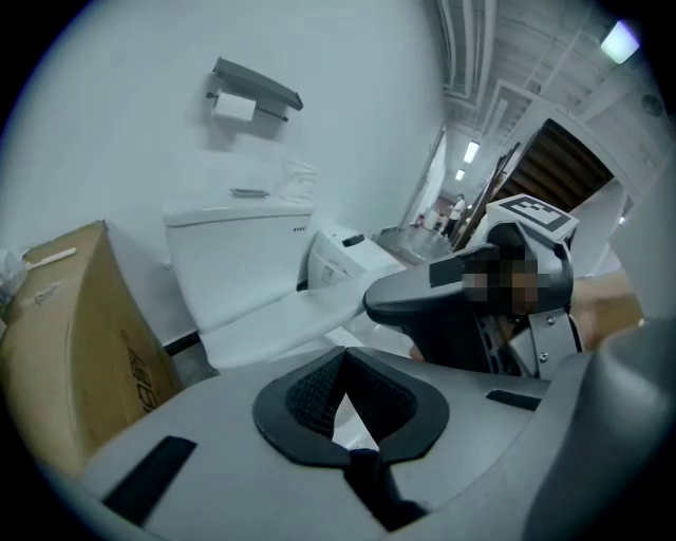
Q: How far off is the surface at (223, 165) from whoever took this picture?
A: 378 mm
Q: Length of the straight line joining the surface at (226, 223) and the surface at (249, 315)?
A: 254 mm
Q: how far apart the surface at (248, 205) and the surface at (259, 215)
A: 30 mm
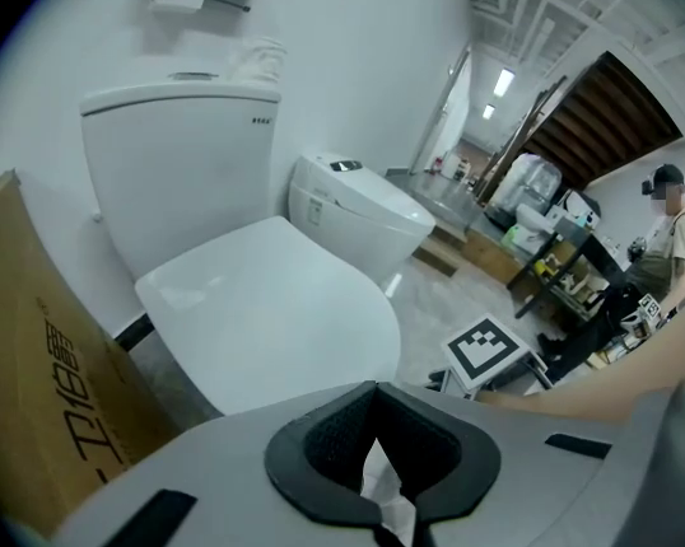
Q: How far off is the surface at (246, 276) from whoever took this picture?
A: 324 mm
Q: Length of the straight line joining the surface at (492, 141) and the surface at (279, 431)?
A: 5562 mm
Q: how far apart the surface at (246, 276) and the surface at (433, 365)
A: 828 mm
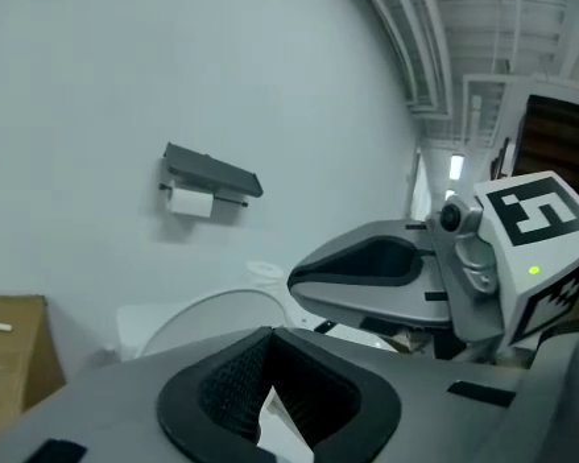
Q: How far off is the surface at (149, 281) from whoever took this picture?
A: 470 mm
Q: Length of the straight line joining the surface at (373, 315) and the surface at (193, 156)?
A: 503 mm
Q: how far apart the surface at (158, 310) and the surface at (261, 148)
A: 571 mm
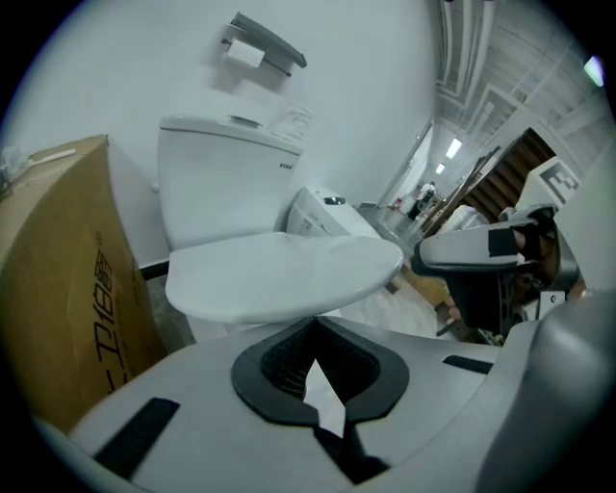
Q: How far off is the surface at (389, 117) from whoever took this picture?
A: 989 mm
Q: Length of the straight line joining the surface at (250, 217) and the surface at (421, 146)?
A: 3280 mm
Q: how far apart the surface at (389, 117) and the surface at (393, 215)
A: 2428 mm
